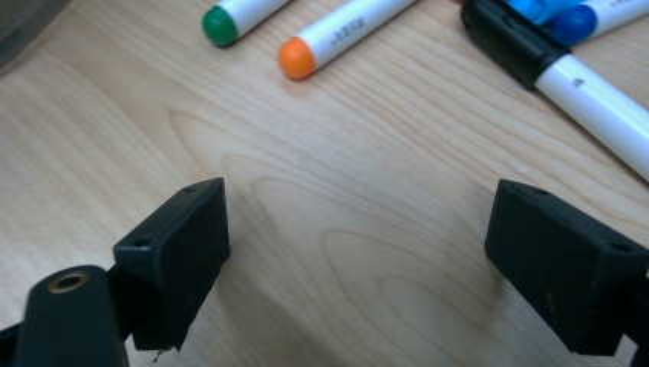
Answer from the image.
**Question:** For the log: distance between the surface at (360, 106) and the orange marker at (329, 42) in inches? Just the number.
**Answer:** 1.1

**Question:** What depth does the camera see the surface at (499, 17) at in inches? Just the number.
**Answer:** 5.1

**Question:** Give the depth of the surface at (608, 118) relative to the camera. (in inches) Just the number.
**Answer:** 4.3

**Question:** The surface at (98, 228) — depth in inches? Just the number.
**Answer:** 4.2

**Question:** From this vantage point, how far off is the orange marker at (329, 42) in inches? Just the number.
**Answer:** 5.0

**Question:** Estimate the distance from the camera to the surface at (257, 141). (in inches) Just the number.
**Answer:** 4.7

